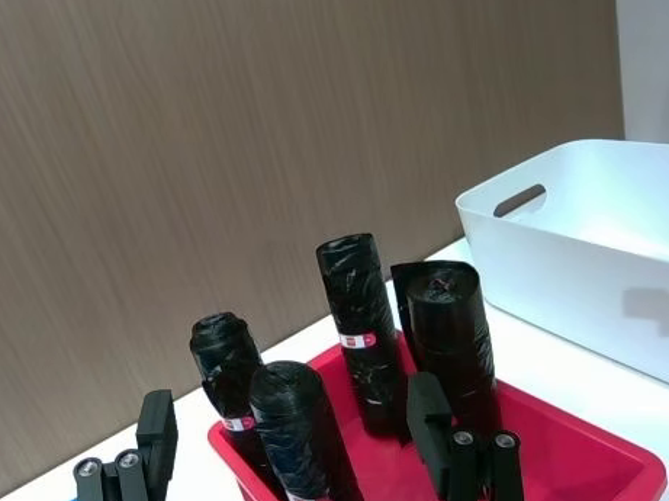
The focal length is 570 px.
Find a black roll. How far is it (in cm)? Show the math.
Location: (296, 423)
Edges: (269, 458), (340, 432)
Size in the image = √((340 − 269)² + (458 − 432)²) = 76 px
Real size ≈ 4.1 cm
Depth = focal length × real size / size in the image = 570 × 4.1 / 76 = 30.8 cm
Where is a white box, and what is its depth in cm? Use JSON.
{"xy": [611, 257], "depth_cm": 42.0}
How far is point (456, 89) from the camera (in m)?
0.700
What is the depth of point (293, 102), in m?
0.605
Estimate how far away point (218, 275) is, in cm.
60.2
